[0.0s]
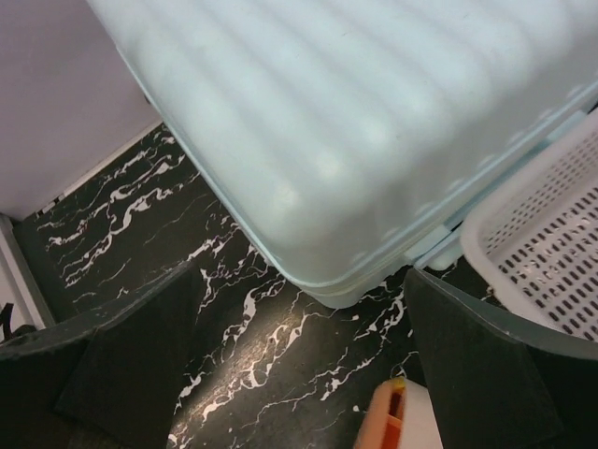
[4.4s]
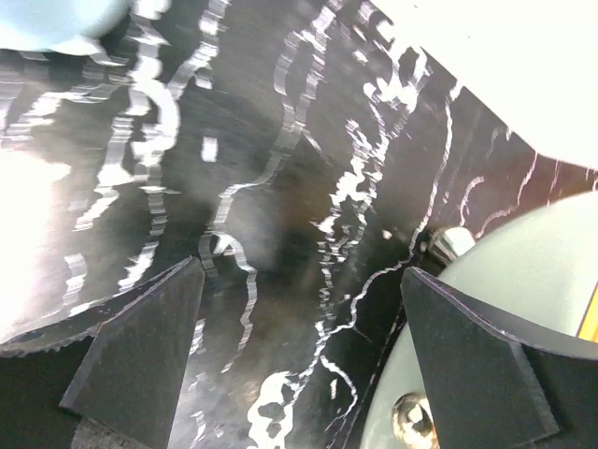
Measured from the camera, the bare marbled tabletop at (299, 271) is 183 mm away.
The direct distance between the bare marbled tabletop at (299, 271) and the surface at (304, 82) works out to 91 mm.
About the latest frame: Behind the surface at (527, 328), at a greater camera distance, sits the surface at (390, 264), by 121 mm.
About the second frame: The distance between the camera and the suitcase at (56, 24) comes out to 109 mm.
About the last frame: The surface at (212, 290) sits 167 mm from the camera.
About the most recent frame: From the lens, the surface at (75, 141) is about 139 mm away.
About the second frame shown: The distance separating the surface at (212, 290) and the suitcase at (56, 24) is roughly 112 mm.
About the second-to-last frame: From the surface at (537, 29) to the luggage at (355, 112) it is 115 mm.
